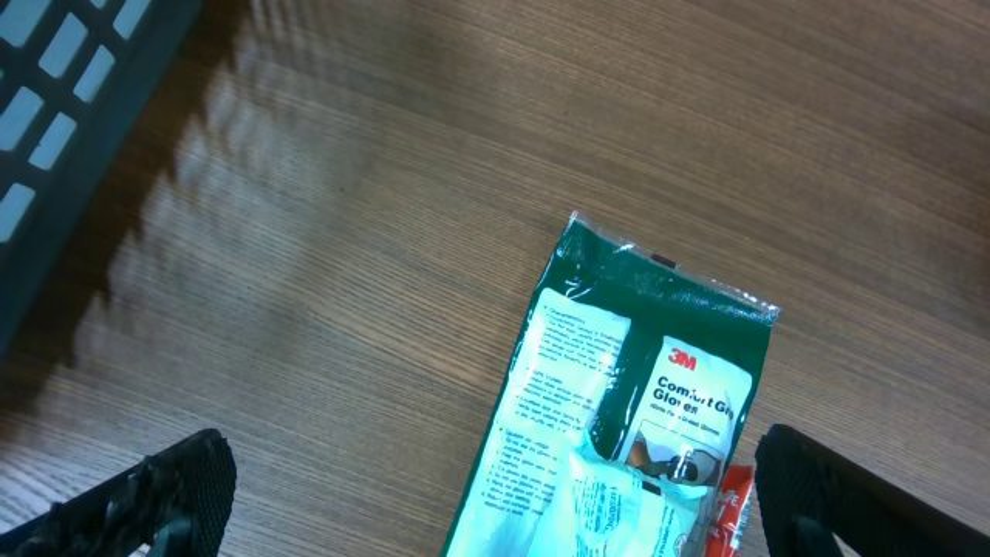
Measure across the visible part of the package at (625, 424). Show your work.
Physical span: about 12.7 cm
Edge pixels: (505, 382), (729, 461)
Span in the image = sqrt((729 - 505)^2 + (461 - 382)^2) = 238 px
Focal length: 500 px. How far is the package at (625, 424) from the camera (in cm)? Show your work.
Depth = focal length * physical span / span in the image = 500 * 12.7 / 238 = 26.7 cm
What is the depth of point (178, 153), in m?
0.283
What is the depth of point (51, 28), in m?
0.213
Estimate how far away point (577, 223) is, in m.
0.284
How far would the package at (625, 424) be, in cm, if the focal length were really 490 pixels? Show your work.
Depth = focal length * physical span / span in the image = 490 * 12.7 / 238 = 26.1 cm
